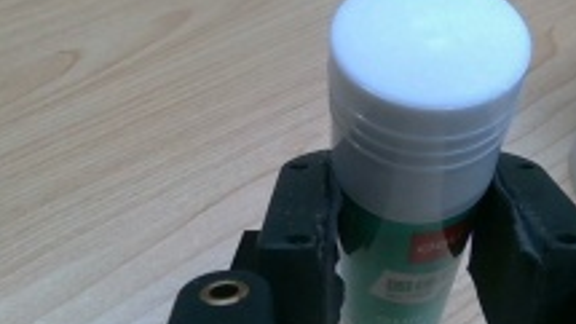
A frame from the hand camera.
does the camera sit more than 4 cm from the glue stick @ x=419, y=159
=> yep
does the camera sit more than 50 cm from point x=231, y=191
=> nope
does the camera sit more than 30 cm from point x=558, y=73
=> nope
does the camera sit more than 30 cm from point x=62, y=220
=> nope
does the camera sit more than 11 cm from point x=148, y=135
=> yep
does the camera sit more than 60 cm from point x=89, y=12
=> nope
